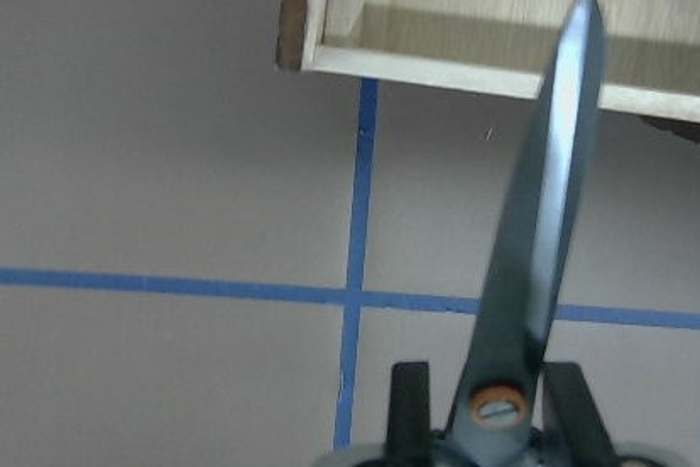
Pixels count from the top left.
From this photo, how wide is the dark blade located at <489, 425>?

0.5 inches.

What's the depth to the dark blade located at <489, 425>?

5.7 inches.

